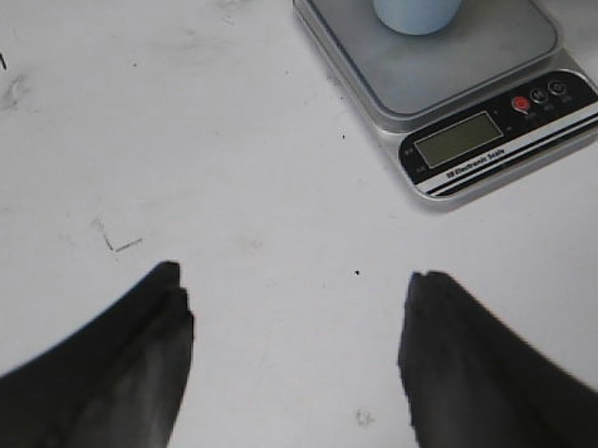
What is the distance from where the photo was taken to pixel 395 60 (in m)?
0.39

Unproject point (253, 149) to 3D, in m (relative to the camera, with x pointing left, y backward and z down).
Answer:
(0.031, -0.414, -0.050)

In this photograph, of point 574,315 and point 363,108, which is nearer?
point 574,315

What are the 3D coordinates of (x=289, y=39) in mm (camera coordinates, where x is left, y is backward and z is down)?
(7, -451, -138)

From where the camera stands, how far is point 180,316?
0.11 metres

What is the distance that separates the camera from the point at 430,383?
0.11 meters

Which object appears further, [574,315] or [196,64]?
[196,64]

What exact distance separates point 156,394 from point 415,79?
0.33 m

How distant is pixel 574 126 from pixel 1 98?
1.285ft

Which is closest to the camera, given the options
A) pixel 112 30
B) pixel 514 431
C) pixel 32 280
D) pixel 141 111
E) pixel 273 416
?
pixel 514 431

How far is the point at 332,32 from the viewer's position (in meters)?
0.41

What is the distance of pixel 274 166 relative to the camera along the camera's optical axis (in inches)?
16.07

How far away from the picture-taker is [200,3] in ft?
1.53

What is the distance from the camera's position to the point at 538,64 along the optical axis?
39.9 centimetres

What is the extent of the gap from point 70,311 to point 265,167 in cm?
14.7

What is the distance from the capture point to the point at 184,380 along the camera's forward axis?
4.69 inches

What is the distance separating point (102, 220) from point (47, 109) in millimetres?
100

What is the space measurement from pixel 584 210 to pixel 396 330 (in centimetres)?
14.4

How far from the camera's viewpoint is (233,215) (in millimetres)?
396

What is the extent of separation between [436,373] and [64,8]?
45.9 cm

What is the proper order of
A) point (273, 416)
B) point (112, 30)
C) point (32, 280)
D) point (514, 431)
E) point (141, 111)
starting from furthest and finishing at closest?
point (112, 30), point (141, 111), point (32, 280), point (273, 416), point (514, 431)

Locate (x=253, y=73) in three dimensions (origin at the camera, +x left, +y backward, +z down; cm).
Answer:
(3.3, -43.9, -10.9)

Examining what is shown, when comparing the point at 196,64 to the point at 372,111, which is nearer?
the point at 372,111
